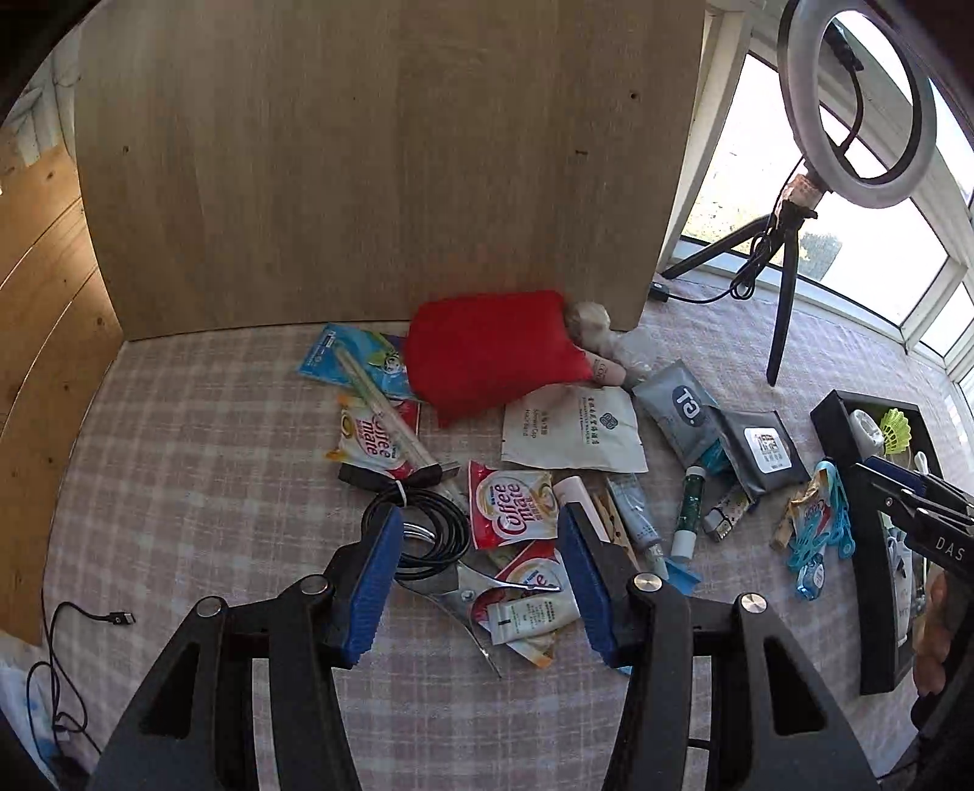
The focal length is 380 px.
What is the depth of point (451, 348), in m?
0.25
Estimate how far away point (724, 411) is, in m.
0.24
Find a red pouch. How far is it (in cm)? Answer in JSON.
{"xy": [492, 356], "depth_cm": 24.1}
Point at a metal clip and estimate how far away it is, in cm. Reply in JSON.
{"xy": [469, 594], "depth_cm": 18.0}
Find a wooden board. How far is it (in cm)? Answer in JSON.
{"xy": [377, 159], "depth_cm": 20.8}
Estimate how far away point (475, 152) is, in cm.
21.1
